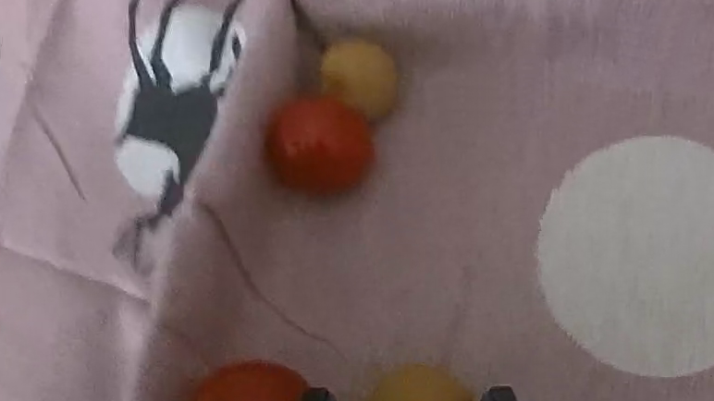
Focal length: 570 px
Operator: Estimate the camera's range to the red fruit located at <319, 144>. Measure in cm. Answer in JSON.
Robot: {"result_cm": 16}
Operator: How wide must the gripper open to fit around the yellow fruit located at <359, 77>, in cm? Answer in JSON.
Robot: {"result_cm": 3}
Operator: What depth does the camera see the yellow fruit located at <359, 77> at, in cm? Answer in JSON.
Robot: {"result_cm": 17}
